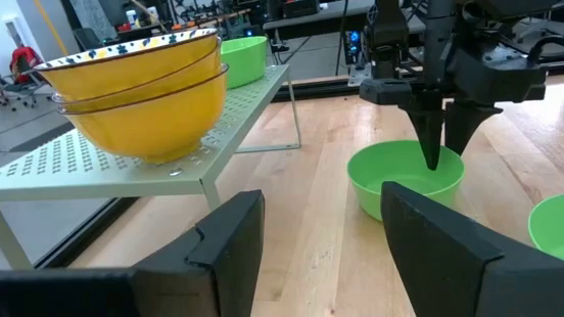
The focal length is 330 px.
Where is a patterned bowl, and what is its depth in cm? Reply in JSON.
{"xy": [89, 75], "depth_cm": 18.3}
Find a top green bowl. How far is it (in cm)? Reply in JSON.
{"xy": [243, 50], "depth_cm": 41.1}
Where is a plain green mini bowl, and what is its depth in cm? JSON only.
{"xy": [389, 162], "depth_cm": 38.5}
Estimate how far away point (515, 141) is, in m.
0.440
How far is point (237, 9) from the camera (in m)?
4.387
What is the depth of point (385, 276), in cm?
28.4
